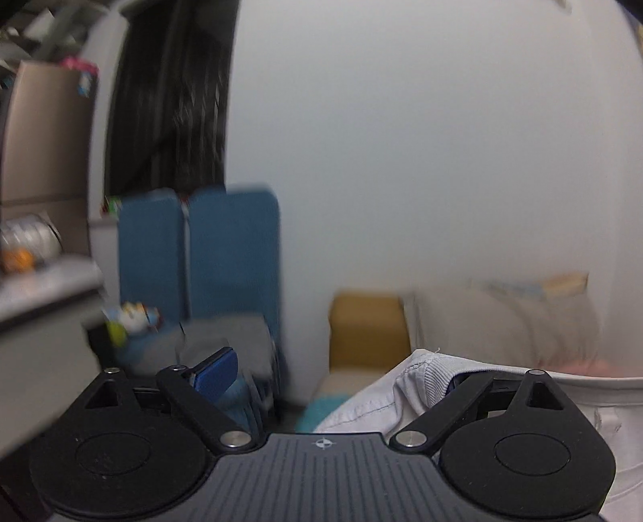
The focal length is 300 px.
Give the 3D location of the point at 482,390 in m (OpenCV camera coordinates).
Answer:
(0.048, 0.035, 0.077)

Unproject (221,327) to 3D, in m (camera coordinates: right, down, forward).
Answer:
(-0.320, 0.158, 0.881)

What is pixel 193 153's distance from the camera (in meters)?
1.074

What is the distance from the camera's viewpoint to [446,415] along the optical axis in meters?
0.067

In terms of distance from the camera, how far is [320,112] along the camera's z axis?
2.787 ft

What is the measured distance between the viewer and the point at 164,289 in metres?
1.067

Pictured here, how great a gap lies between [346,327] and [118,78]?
1.767m

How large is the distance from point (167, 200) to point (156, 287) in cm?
35.0

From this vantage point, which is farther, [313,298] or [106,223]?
[106,223]

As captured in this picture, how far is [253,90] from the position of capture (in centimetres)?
87.9

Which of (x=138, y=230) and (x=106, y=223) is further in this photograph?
(x=106, y=223)

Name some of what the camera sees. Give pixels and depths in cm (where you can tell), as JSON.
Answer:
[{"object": "mustard stool", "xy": [366, 333], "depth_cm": 82.4}, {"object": "counter", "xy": [44, 289]}, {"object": "white polo shirt", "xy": [406, 386]}]

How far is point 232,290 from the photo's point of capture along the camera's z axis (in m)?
1.029

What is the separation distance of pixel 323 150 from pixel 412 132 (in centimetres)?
28.3

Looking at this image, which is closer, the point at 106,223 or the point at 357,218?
the point at 357,218

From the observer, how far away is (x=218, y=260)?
1.014 meters

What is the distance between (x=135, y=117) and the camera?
1103 mm

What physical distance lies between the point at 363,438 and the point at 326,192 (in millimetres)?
907
